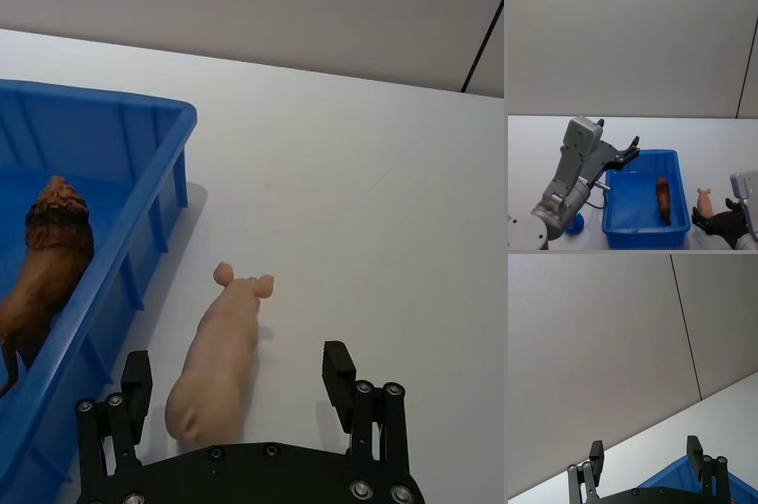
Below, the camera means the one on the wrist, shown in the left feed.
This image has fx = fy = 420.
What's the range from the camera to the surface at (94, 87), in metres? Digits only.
0.410

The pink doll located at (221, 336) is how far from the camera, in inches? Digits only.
7.0

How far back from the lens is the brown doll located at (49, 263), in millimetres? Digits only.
192

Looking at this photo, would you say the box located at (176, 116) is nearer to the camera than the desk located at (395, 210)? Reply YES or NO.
YES

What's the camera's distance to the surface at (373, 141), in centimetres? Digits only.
36.8

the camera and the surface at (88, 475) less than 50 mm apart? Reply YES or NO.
NO

